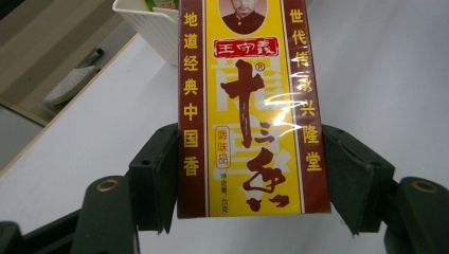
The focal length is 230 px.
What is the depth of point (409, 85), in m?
0.170
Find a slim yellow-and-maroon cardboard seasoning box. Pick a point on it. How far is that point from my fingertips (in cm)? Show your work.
Where the fingertips would meet: at (244, 142), depth ≈ 11.4 cm
Slim yellow-and-maroon cardboard seasoning box: at (253, 165), depth ≈ 8.0 cm
Forward = object depth − fingertip depth = 8.0 − 11.4 = -3.4 cm
Right of the fingertips ≈ 0.0 cm
Down from the fingertips ≈ 0.6 cm
Total distance = √(forward² + right² + down²) = √((-3.4)² + 0.0² + 0.6²) = 3.5 cm
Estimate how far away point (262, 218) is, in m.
0.161
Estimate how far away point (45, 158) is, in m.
0.313
